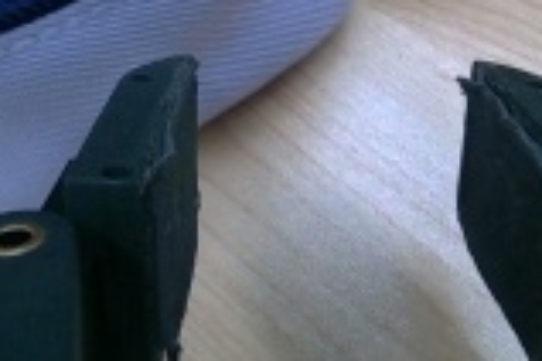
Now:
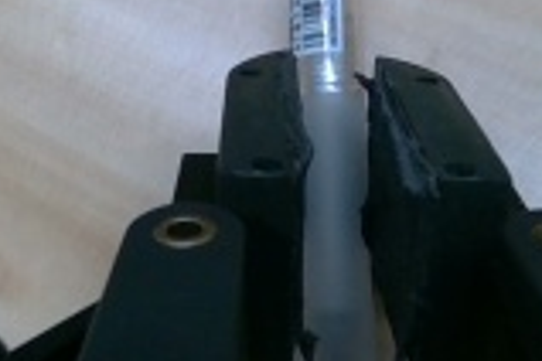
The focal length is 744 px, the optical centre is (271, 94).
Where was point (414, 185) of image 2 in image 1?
on the gripper
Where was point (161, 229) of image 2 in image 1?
on the gripper
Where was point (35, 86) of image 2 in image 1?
out of view
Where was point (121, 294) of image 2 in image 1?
on the gripper
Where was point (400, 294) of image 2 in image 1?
on the gripper
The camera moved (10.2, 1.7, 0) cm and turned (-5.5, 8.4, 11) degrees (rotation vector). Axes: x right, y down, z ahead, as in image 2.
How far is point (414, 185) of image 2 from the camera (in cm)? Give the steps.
Same point in image 1: it moves with the camera, so can't triangulate
Estimated depth ≈ 7.7 cm
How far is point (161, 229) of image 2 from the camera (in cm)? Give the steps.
Same point in image 1: it moves with the camera, so can't triangulate
Estimated depth ≈ 7.1 cm
